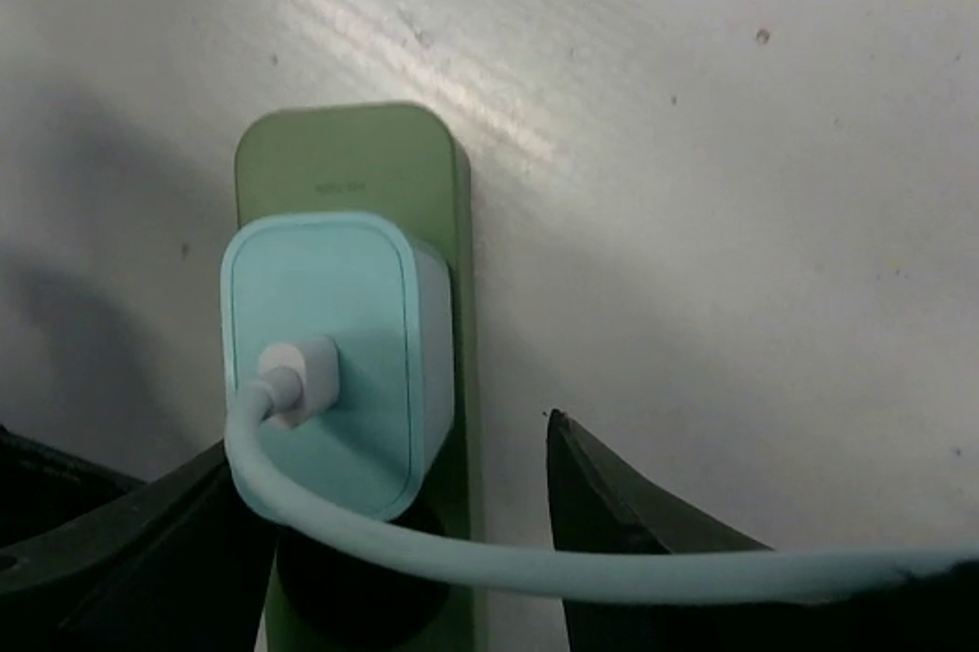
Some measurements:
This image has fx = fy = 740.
(1) A scan reads the image's pixels row by row starting from the top. Which does it reach first, the strip at <354, 150> or the plug at <324, 327>?
A. the plug
B. the strip
Solution: B
(2) Is the plug at <324, 327>'s pixel x-coordinate less than half the image width?
A. yes
B. no
Solution: A
